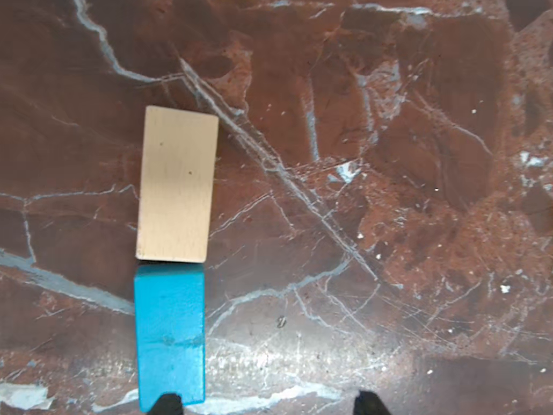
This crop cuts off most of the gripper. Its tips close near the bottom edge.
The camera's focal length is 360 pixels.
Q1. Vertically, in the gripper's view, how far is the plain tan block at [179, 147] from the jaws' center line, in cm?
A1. Shift 4.2 cm up to line up.

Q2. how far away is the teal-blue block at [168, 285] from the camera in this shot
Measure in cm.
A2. 15.6 cm or so.

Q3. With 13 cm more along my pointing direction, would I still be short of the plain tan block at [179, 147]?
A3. no

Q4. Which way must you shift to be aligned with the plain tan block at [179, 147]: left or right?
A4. Left, I think.

